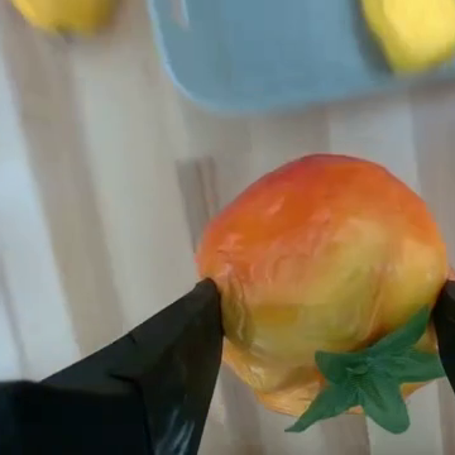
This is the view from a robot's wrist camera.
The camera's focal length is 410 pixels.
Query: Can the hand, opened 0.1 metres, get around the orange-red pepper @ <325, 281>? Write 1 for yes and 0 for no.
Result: 1
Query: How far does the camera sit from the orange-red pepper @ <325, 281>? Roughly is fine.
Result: The orange-red pepper @ <325, 281> sits 9 centimetres from the camera.
